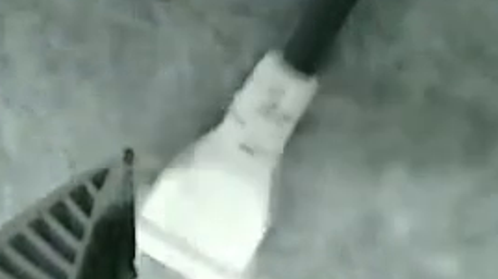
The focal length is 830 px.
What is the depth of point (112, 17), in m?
0.14
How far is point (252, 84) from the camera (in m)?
0.13
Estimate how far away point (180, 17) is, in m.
0.14
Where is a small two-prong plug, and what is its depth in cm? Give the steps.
Pixel: (210, 206)
Opposite edges: (183, 276), (251, 75)
Apparent size = √((251 - 183)² + (276 - 75)²) = 212 px
Real size ≈ 3.5 cm
Depth = focal length × real size / apparent size = 830 × 3.5 / 212 = 13.7 cm
